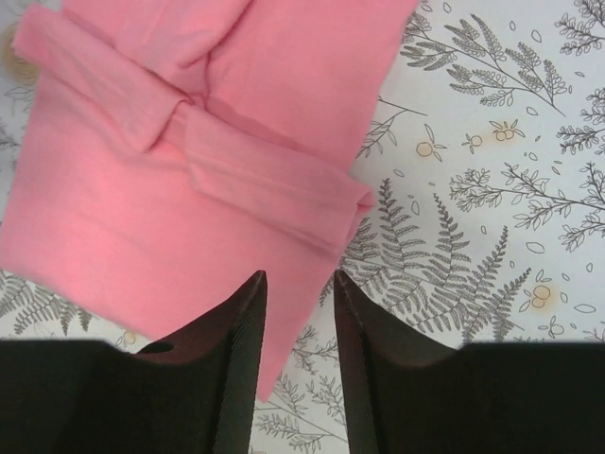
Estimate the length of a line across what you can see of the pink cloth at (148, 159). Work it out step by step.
True span ≈ 23.0 cm
Opposite edges: (27, 133), (369, 206)
Span in pixels = √((369 - 27)² + (206 - 133)²) = 350 px
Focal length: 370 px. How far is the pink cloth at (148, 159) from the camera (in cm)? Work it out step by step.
Distance from the camera = focal length · true span / span in pixels = 370 · 23.0 / 350 = 24.3 cm
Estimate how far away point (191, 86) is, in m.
0.208
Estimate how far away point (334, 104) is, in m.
0.213
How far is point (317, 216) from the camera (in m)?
0.225
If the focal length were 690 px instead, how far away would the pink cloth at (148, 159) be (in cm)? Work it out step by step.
Distance from the camera = focal length · true span / span in pixels = 690 · 23.0 / 350 = 45.3 cm
